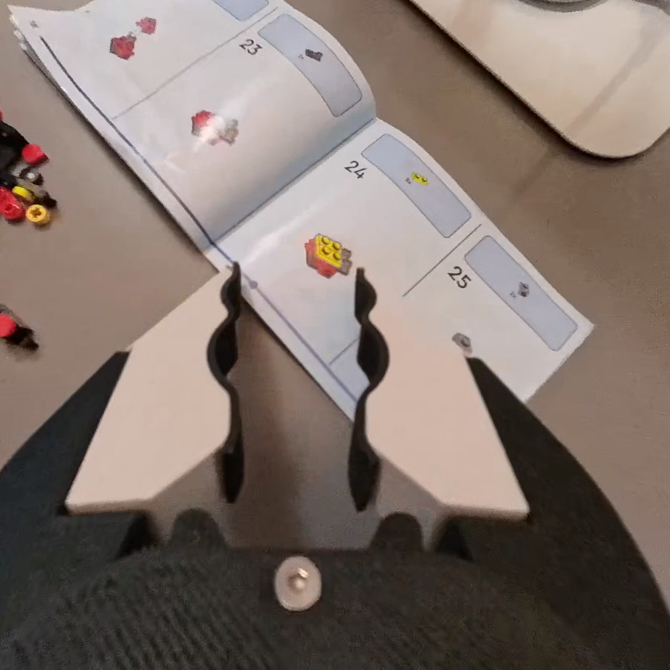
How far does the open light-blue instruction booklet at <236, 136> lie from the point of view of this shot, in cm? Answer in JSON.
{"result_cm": 15.5}
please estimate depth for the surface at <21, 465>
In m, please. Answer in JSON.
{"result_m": 0.065}
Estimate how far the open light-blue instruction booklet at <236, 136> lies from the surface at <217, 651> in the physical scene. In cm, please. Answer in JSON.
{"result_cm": 16.2}
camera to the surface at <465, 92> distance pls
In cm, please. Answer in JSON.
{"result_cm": 19.4}
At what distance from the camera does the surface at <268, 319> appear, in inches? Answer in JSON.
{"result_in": 6.1}
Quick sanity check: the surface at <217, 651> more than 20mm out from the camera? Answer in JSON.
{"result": true}
